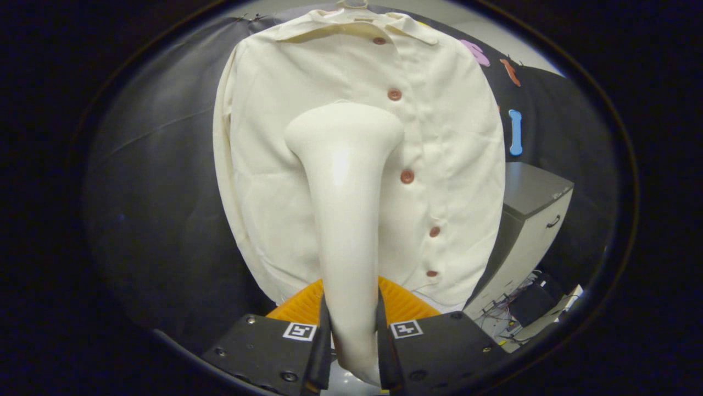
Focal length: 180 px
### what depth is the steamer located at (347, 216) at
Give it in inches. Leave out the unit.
3.9

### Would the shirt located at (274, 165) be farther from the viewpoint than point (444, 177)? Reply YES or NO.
NO

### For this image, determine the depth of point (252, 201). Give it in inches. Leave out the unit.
6.7

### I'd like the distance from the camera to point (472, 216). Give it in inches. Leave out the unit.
8.1

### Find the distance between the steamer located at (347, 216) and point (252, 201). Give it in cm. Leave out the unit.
12.7

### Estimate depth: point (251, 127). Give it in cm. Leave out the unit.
14.5

